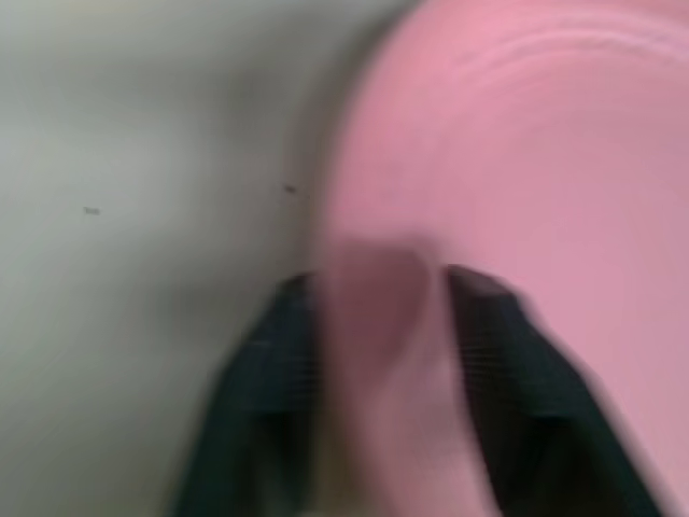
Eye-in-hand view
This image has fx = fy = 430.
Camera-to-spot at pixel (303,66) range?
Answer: 12.5 cm
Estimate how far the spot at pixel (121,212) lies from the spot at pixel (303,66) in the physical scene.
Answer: 6.6 cm
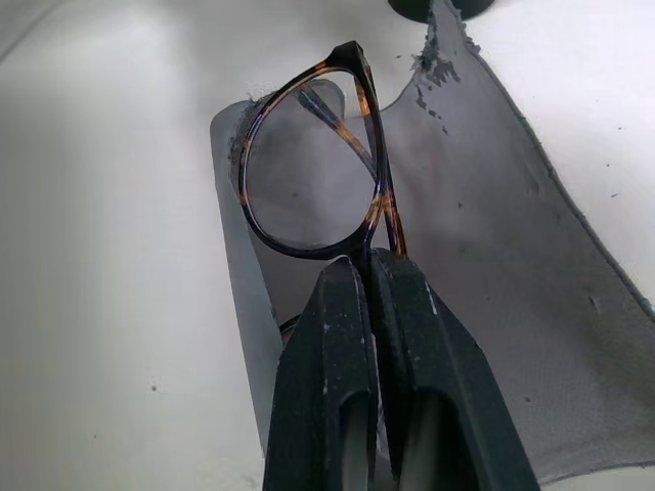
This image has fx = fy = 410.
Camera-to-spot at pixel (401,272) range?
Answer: 7.7 cm
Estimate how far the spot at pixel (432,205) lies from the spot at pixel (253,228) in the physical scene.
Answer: 6.7 cm
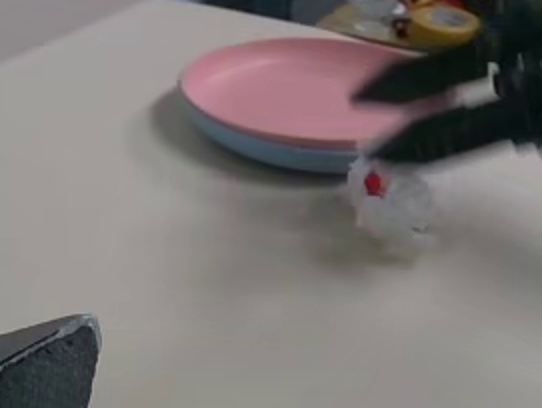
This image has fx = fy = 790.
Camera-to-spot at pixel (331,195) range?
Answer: 47.1 cm
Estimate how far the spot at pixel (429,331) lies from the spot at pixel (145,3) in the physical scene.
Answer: 53.7 cm
